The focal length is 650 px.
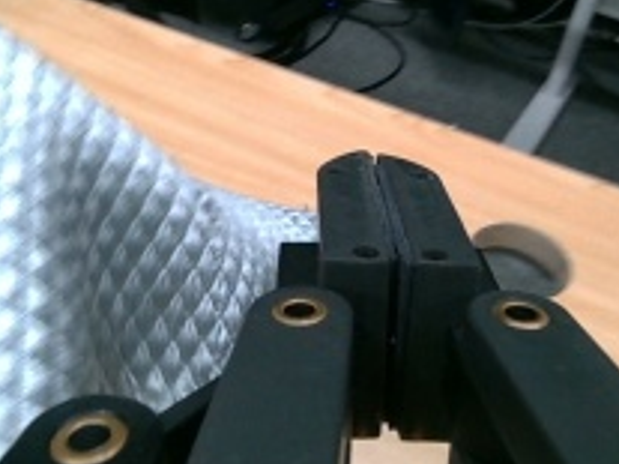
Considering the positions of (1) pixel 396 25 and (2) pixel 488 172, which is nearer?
(2) pixel 488 172

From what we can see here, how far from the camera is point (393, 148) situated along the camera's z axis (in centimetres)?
37.3

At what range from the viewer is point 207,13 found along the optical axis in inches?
63.40

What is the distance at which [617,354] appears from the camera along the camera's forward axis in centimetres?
28.0

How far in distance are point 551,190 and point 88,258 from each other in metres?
0.304

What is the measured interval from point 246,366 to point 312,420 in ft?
0.033

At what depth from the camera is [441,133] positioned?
38.5 cm

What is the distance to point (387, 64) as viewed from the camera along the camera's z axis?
5.398 ft

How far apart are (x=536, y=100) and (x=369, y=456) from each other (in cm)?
142.1

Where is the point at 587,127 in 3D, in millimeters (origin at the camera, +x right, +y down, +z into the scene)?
(652, -246, 1499)

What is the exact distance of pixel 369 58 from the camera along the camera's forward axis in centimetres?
165.5

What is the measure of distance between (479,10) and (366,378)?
1956 millimetres

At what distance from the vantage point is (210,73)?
1.368 feet

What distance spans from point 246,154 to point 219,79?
0.078 meters

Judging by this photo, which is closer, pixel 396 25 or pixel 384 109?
pixel 384 109

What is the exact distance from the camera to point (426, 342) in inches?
3.19

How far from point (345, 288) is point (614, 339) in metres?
0.246

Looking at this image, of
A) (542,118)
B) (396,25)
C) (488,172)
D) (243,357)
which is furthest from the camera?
(396,25)

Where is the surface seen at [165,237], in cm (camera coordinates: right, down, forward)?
(-2.6, 0.1, 11.8)

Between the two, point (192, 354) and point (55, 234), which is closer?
point (55, 234)

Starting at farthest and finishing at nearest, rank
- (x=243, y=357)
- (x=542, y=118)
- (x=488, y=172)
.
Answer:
(x=542, y=118) → (x=488, y=172) → (x=243, y=357)

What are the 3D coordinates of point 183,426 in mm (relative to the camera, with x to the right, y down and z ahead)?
(-13, 20, 67)

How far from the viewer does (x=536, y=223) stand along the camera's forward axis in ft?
1.098
